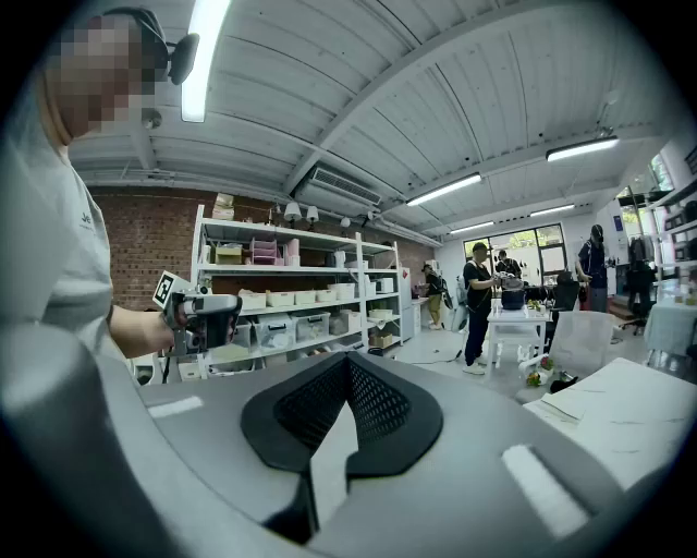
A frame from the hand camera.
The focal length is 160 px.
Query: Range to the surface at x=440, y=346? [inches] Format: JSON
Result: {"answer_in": 104.6}
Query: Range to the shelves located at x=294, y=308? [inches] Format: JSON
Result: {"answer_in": 67.5}
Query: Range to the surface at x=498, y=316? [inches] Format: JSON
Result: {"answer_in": 51.6}
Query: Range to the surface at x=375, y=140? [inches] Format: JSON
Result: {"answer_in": 67.2}
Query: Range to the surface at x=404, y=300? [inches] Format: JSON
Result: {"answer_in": 126.2}
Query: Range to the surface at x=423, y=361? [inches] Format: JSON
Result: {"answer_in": 85.7}
